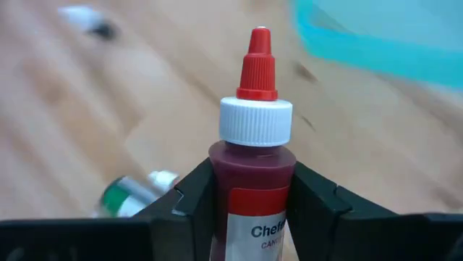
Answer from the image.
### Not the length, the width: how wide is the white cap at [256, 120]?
1.6 cm

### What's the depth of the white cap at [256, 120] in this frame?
8.0 cm

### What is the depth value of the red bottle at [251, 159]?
8.3 cm

